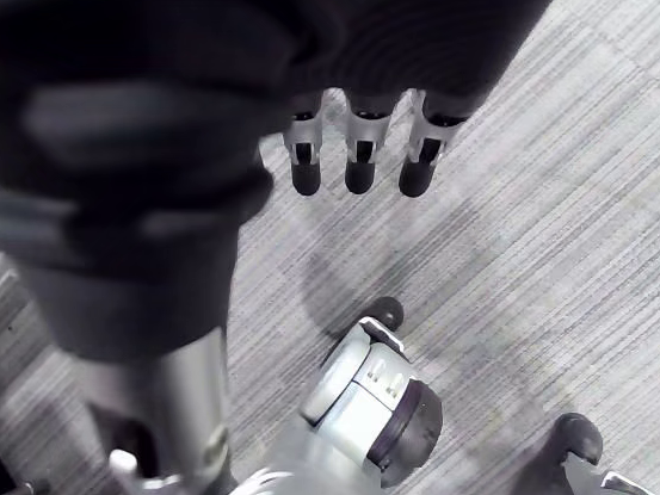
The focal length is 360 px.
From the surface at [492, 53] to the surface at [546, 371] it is 60.3 cm.
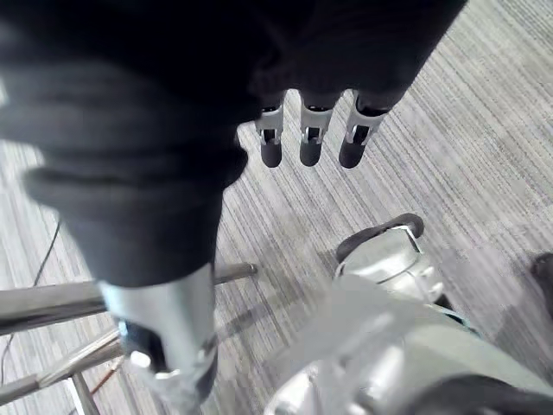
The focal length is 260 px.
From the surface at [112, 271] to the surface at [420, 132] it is 62.9 cm.
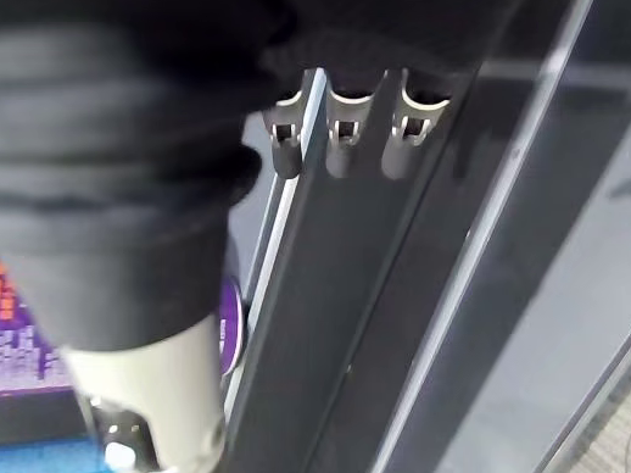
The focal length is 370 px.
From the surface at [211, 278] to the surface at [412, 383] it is 56.8 cm.
